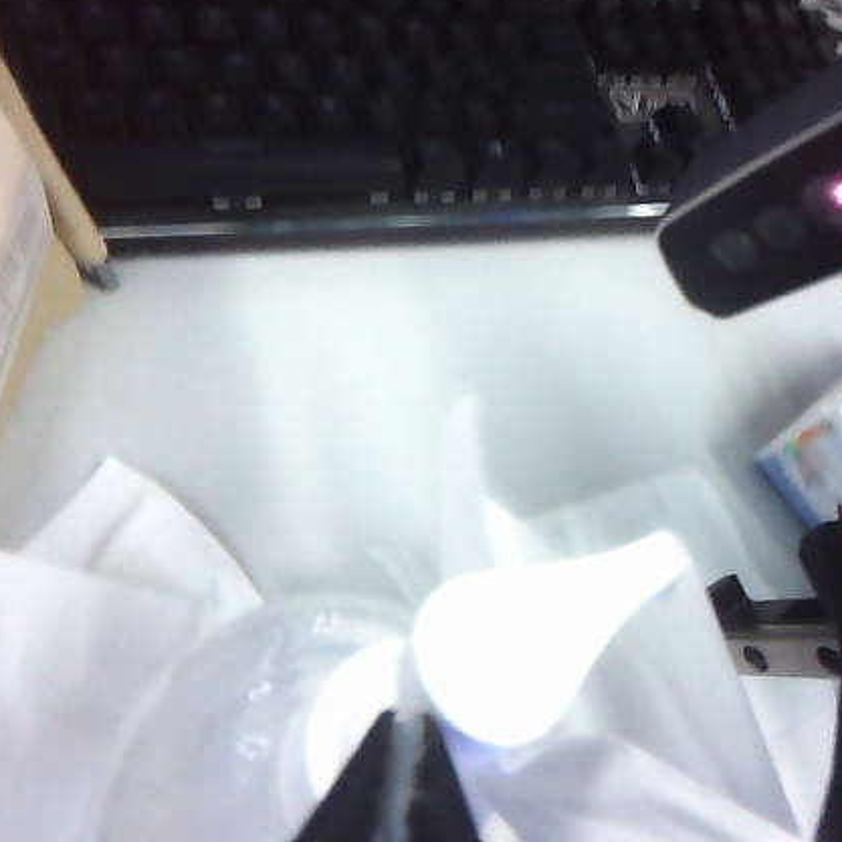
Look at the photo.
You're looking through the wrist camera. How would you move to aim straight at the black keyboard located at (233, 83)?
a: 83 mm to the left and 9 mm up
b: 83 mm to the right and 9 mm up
a
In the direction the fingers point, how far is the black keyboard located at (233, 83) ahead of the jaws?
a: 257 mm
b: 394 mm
a
